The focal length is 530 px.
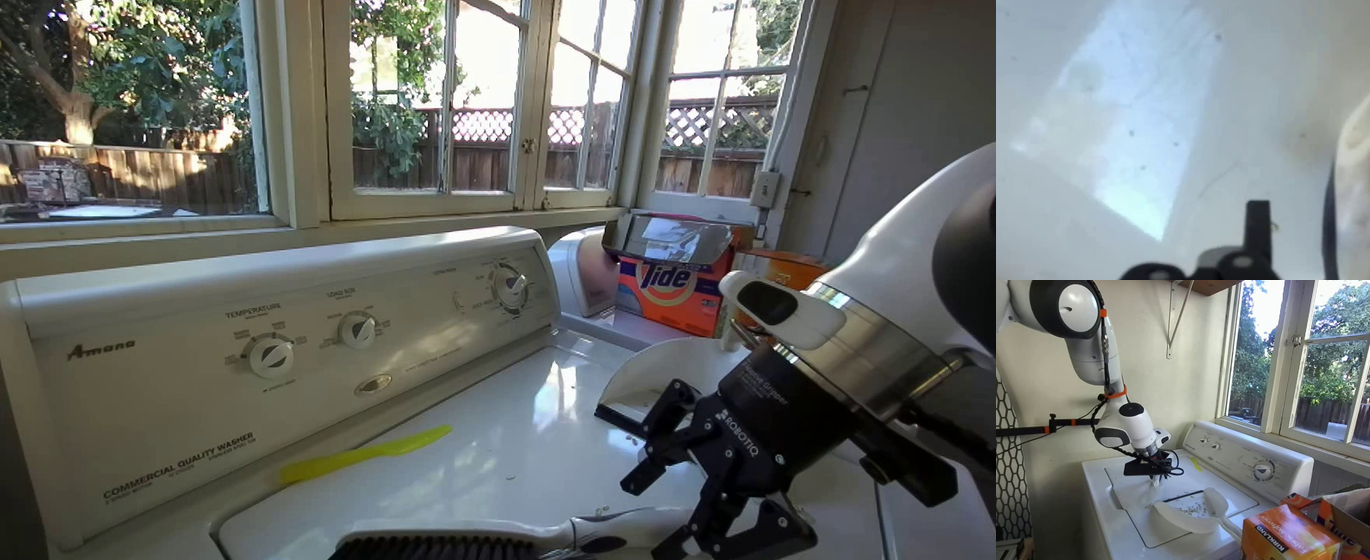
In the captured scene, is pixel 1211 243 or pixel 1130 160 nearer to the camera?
pixel 1130 160

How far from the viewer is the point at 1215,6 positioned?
0.452ft

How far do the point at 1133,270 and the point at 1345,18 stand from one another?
7.9 cm

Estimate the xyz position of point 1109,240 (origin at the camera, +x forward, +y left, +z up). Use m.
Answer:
(0.246, 0.033, -0.046)

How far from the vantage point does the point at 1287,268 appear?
0.22 meters

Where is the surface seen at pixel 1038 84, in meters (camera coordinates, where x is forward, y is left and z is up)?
(0.180, 0.046, 0.017)

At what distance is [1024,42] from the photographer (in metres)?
0.17

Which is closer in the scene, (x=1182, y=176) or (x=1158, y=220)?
(x=1182, y=176)

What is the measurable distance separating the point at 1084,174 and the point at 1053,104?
37 mm

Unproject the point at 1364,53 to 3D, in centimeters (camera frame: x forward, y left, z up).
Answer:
(13.4, -4.7, 2.2)

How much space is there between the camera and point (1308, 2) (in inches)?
5.06

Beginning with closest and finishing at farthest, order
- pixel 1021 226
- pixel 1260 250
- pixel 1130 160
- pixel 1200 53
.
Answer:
pixel 1260 250, pixel 1200 53, pixel 1130 160, pixel 1021 226

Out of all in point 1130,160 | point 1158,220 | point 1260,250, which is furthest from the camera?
point 1158,220

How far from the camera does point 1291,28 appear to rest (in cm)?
13.5

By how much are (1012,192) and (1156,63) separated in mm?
113

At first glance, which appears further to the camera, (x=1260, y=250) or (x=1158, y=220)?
(x=1158, y=220)

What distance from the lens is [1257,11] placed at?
0.14m

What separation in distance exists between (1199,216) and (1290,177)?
0.159 feet

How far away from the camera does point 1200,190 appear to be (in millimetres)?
197

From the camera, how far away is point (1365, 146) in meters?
0.14

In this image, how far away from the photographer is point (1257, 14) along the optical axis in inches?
5.33

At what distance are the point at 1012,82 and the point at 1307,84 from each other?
0.10 metres

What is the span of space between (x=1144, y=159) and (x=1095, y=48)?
0.158 ft
